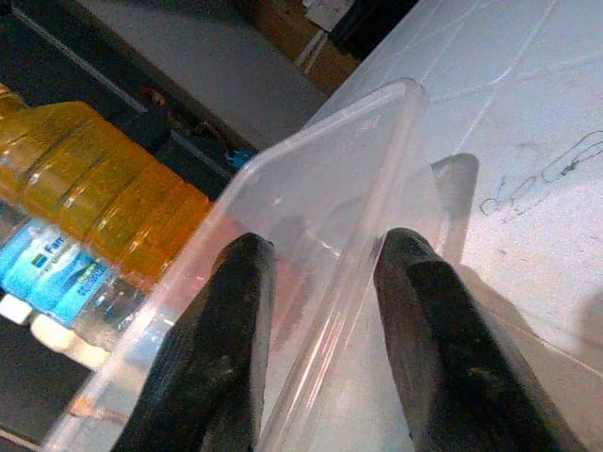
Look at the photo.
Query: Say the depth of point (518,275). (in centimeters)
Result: roughly 11.4 cm
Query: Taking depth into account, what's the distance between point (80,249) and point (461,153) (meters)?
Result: roughly 0.223 m
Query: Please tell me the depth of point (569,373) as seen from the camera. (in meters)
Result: roughly 0.087 m
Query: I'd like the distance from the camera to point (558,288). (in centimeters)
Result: roughly 10.2 cm
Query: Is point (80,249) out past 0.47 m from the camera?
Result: no
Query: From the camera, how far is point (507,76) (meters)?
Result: roughly 0.199 m
